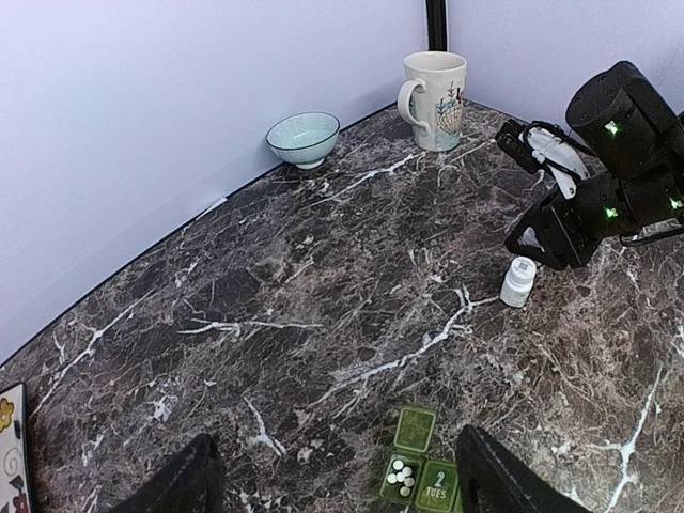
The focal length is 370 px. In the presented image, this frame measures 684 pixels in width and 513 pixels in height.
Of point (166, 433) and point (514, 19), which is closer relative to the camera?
point (166, 433)

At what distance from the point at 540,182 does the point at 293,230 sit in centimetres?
35.5

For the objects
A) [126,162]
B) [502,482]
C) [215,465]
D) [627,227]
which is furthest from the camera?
[126,162]

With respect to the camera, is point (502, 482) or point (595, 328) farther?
point (595, 328)

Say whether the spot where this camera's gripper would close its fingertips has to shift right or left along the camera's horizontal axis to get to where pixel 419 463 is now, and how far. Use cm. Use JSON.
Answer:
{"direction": "right", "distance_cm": 6.6}

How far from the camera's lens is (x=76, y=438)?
1.018 ft

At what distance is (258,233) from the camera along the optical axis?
0.479 meters

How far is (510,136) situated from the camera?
0.302 meters

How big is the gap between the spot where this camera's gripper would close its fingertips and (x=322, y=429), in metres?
0.227

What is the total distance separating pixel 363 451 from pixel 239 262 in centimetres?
27.3

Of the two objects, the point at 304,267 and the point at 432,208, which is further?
the point at 432,208

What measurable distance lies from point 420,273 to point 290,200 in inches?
8.71

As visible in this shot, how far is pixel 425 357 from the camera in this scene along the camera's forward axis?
12.88 inches

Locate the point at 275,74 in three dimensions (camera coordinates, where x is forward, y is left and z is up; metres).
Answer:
(0.516, 0.089, 0.284)

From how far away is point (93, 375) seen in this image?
0.365 m

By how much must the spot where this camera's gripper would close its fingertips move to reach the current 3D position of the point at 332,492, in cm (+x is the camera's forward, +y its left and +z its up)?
(16.6, 0.2, -13.8)

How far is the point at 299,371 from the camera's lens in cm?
33.9

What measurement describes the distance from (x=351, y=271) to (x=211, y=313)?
16.7 centimetres

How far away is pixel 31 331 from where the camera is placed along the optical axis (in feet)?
1.430

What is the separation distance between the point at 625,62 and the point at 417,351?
30.3 cm

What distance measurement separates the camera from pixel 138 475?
28.2cm

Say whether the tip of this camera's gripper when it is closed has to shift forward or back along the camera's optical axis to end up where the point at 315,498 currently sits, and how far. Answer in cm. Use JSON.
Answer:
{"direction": "forward", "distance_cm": 16.4}

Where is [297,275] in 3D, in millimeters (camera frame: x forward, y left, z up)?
(419, 40, -20)

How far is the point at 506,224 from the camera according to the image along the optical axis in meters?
0.417

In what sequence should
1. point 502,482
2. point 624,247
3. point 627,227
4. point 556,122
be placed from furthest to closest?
1. point 556,122
2. point 624,247
3. point 627,227
4. point 502,482

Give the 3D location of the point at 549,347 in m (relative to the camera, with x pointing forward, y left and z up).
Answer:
(0.305, -0.210, -0.087)

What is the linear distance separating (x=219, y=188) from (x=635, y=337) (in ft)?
1.958
